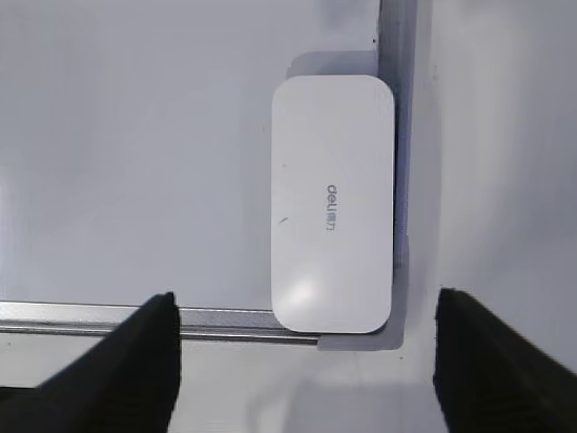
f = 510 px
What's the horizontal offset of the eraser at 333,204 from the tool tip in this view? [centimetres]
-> Right by 1.6 centimeters
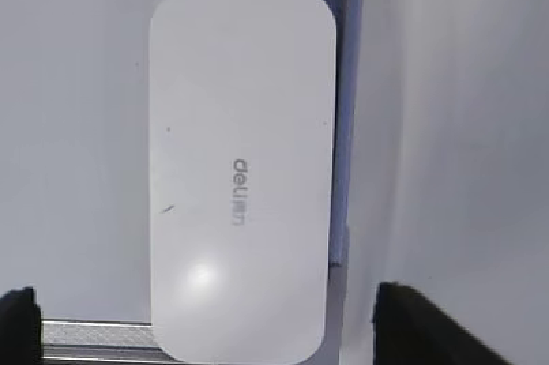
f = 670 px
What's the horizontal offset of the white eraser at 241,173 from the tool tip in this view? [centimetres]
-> Right by 1.5 centimeters
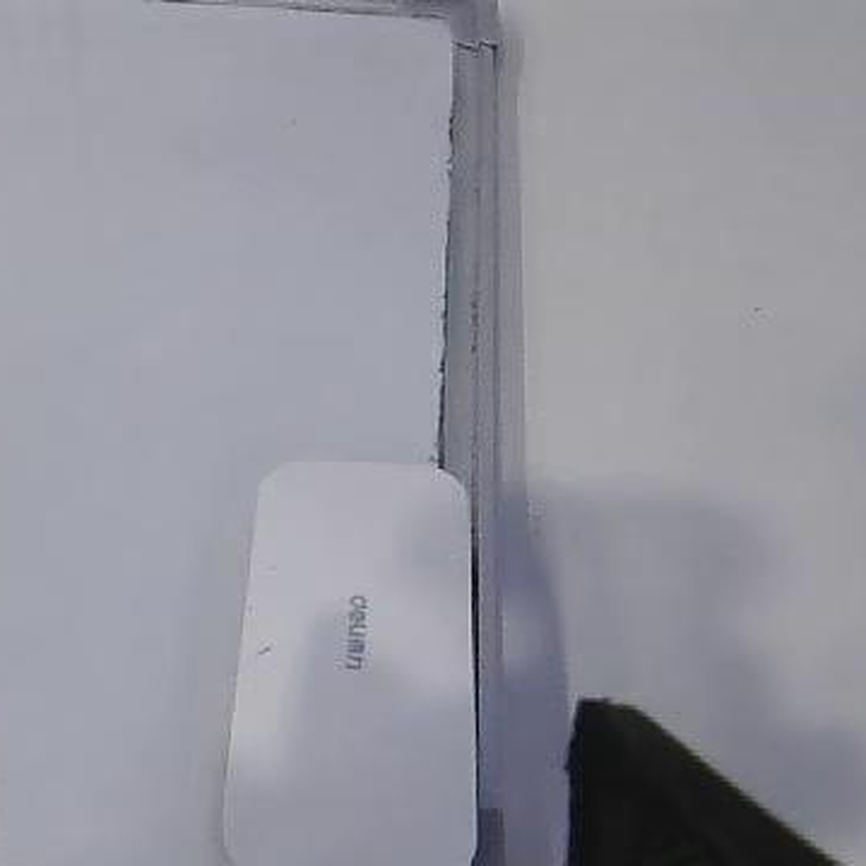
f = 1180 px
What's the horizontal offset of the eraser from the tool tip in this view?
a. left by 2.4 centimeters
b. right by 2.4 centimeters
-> b. right by 2.4 centimeters
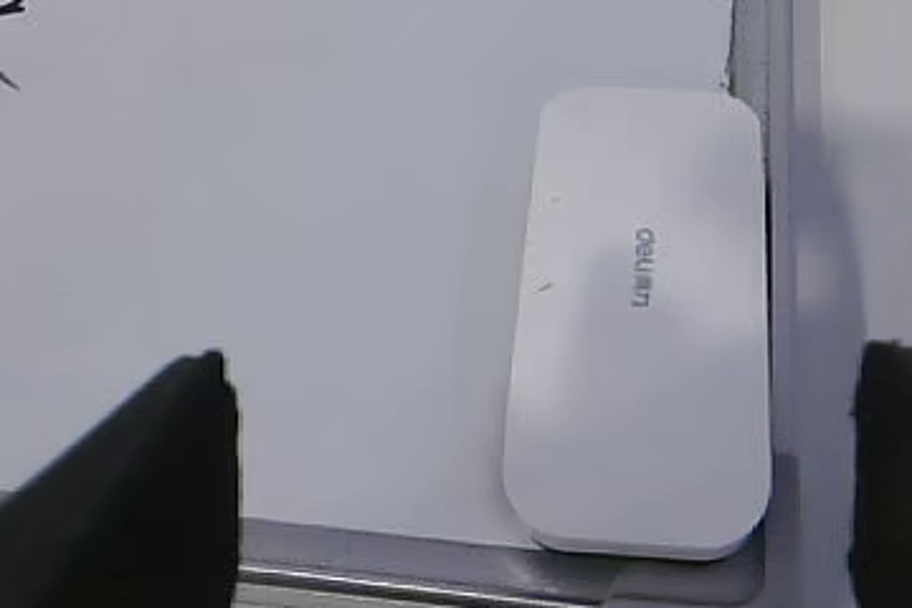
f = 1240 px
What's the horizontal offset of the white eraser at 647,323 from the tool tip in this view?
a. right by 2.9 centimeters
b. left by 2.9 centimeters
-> a. right by 2.9 centimeters
